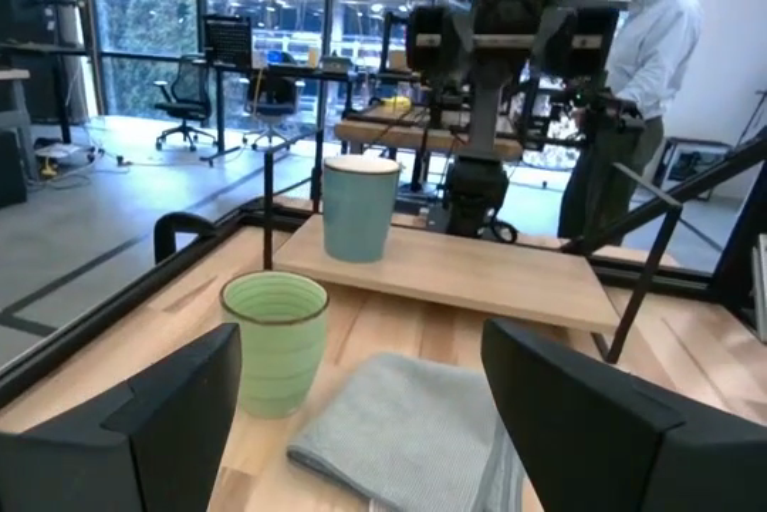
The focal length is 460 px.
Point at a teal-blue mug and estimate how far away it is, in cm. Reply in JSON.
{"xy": [361, 177], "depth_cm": 51.9}
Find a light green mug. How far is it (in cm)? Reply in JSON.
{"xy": [273, 300], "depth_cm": 40.8}
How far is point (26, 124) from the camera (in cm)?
334.1
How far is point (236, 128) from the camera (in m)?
5.039
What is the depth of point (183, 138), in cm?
522.9
